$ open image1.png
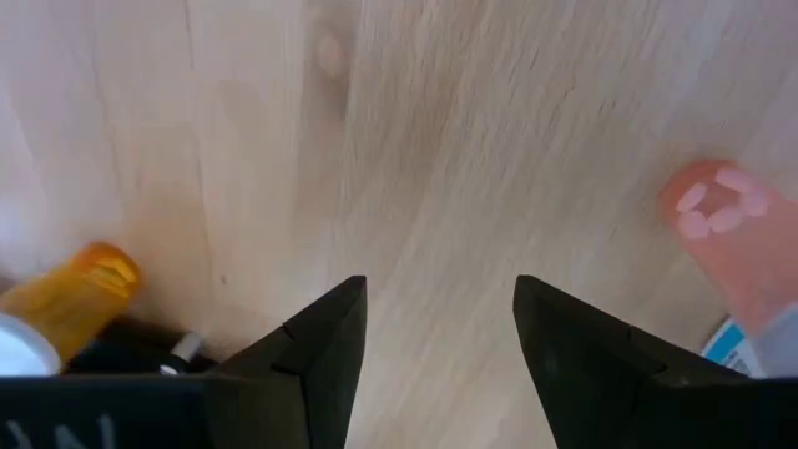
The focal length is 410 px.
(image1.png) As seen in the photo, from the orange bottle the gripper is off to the right.
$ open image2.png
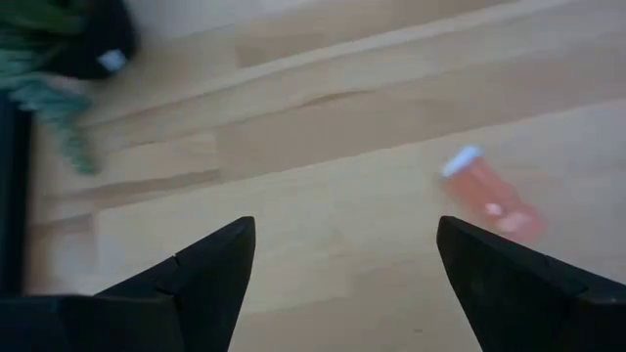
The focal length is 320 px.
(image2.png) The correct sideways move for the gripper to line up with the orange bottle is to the right.
